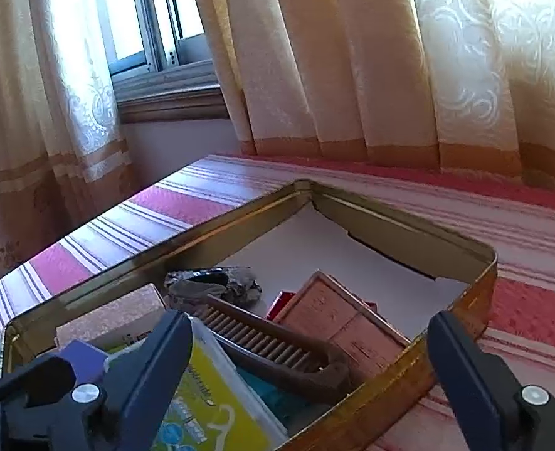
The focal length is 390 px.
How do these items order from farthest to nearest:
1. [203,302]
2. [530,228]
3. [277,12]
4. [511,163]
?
[277,12] → [511,163] → [530,228] → [203,302]

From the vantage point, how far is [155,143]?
0.843m

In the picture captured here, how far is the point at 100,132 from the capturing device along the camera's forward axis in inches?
32.90

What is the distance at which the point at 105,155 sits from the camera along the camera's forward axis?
2.812ft

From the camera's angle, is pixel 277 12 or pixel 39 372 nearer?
pixel 39 372

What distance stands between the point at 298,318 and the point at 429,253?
0.111 meters

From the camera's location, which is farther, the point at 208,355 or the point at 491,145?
the point at 491,145

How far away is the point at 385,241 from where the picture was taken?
0.943ft

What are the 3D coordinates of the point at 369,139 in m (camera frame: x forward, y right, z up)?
(0.443, 0.110, 0.103)

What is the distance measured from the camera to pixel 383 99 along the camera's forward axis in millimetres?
402

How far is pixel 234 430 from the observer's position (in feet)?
0.437

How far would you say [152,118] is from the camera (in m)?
0.813

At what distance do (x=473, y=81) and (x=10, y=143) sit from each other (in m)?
1.133

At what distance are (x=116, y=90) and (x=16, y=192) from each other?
42.5 centimetres

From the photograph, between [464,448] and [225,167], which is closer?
[464,448]

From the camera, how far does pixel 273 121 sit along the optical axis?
0.531 metres

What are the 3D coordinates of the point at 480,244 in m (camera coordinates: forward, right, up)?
(0.204, 0.118, -0.012)

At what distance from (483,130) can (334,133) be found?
18.9 cm

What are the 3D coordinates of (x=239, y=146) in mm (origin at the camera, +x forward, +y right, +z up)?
(616, -62, 128)

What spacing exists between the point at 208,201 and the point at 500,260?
1.115ft

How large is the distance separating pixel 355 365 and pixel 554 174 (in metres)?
0.320

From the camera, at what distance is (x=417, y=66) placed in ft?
1.169

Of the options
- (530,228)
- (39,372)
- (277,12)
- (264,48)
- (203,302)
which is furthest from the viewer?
(264,48)
